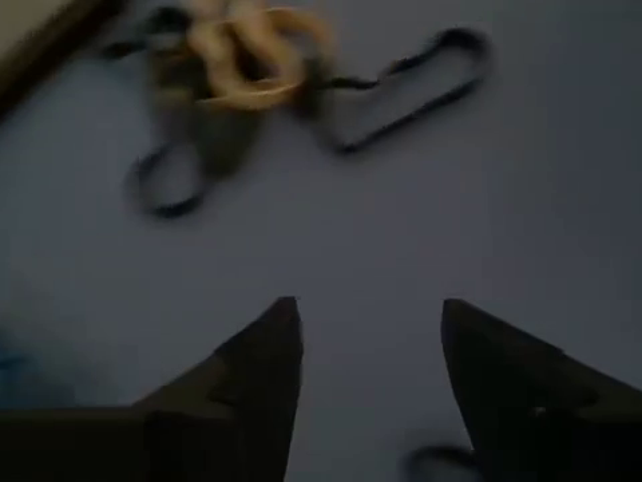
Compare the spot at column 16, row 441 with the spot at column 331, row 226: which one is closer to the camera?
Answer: spot at column 16, row 441
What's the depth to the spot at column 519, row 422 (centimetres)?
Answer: 6.9
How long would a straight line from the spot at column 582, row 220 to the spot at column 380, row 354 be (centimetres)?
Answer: 16.4
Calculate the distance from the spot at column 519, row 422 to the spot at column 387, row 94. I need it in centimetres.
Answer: 29.0
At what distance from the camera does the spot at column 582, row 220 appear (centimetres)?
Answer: 28.3
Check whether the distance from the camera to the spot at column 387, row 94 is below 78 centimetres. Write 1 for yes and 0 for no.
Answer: 1
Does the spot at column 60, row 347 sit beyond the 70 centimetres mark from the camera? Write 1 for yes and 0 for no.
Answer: 0
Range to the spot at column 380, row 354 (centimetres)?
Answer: 25.6
